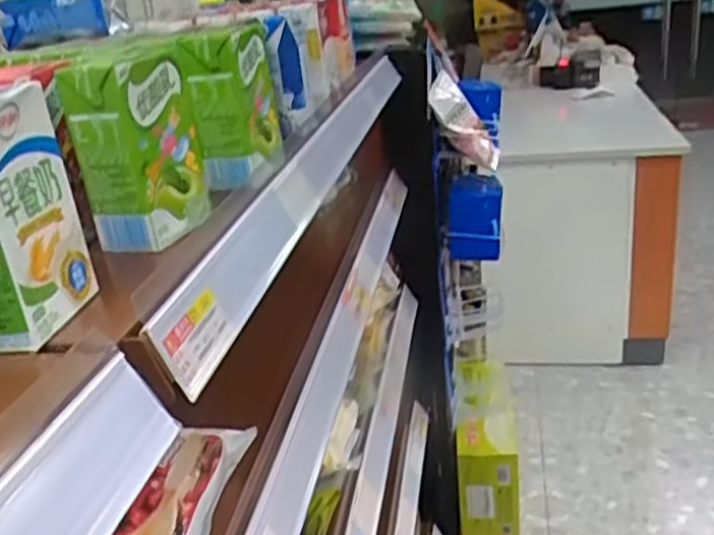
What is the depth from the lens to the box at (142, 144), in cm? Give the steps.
Opposite edges: (108, 41), (167, 247)
Actual size parallel to the image plane: about 12.6 cm
Apparent size = sqrt((167 - 108)^2 + (247 - 41)^2) = 214 px
Focal length: about 760 px
Distance = focal length * actual size / apparent size = 760 * 12.6 / 214 = 44.7 cm
